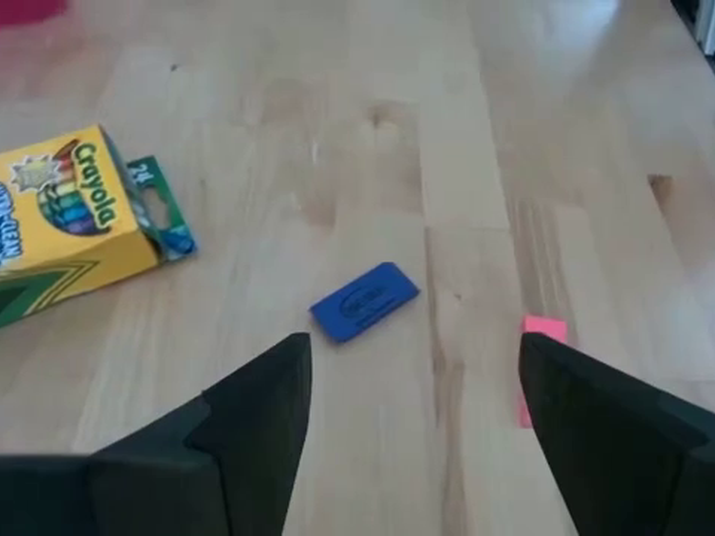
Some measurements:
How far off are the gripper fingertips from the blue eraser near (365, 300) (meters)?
0.110
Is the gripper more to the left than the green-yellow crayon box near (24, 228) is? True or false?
false
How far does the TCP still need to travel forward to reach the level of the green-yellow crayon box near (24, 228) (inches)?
3.6
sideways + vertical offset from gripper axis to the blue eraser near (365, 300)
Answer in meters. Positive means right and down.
(-0.015, 0.031)
